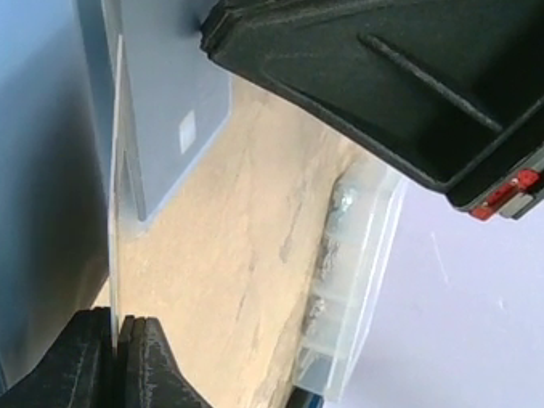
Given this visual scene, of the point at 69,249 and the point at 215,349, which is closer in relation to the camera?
the point at 69,249

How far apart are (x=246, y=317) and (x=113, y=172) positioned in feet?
0.844

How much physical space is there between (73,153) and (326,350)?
0.500 meters

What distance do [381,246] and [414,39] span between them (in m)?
0.432

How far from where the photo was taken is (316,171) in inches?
19.09

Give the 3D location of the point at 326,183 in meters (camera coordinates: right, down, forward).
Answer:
(0.038, -0.015, 0.527)

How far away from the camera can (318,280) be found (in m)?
0.597

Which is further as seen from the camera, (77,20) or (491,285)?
(491,285)

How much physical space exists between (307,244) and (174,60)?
0.368 m

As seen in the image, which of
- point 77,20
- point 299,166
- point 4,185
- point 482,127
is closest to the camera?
point 4,185

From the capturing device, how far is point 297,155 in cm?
41.2

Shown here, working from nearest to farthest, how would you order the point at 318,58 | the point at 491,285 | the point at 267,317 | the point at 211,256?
the point at 318,58 → the point at 211,256 → the point at 267,317 → the point at 491,285

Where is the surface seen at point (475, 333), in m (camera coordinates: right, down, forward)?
(0.226, 0.147, 0.826)

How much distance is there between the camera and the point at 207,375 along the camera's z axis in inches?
13.76

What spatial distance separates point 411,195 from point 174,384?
738 millimetres

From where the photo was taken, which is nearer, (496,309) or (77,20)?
(77,20)

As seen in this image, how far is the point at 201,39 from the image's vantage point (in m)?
0.181

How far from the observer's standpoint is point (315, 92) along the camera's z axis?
0.189 m

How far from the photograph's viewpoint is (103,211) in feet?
0.511

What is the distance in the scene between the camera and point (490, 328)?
32.29 inches

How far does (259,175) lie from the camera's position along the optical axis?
1.111 ft

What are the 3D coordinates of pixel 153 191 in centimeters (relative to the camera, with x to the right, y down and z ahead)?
(-3.1, -0.3, 17.8)

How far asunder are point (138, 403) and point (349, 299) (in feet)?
1.654
